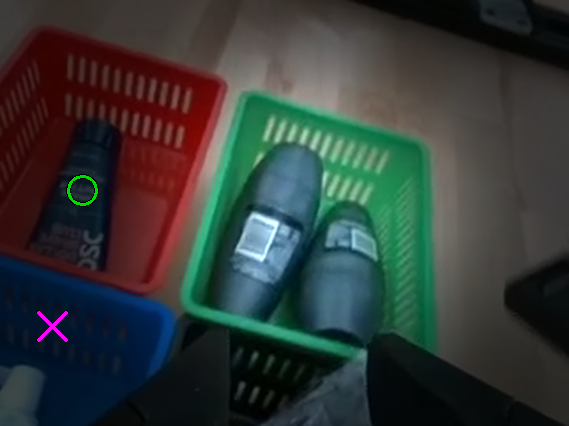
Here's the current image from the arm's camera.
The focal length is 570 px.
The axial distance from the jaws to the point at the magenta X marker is 126 millimeters.
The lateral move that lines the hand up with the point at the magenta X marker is 93 millimeters to the left.
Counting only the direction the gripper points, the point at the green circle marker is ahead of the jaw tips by 195 millimeters.
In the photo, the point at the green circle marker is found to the left of the gripper.
